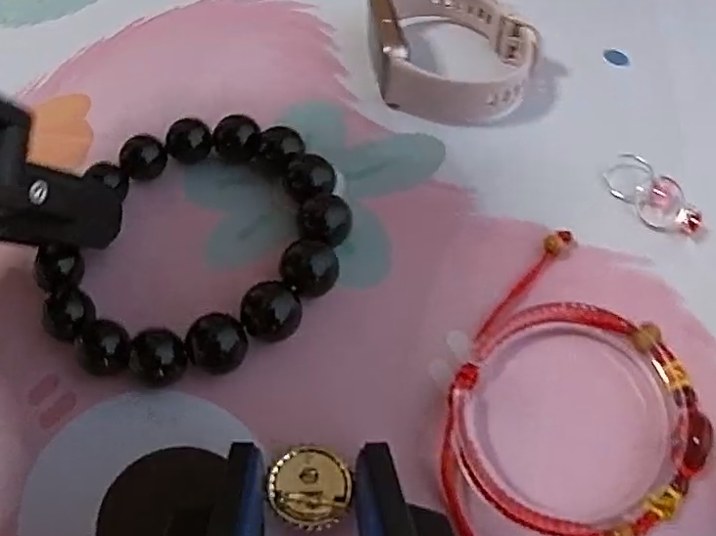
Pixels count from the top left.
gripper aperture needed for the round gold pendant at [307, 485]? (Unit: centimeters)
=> 1.9
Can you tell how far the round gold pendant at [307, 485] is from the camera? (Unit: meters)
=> 0.128
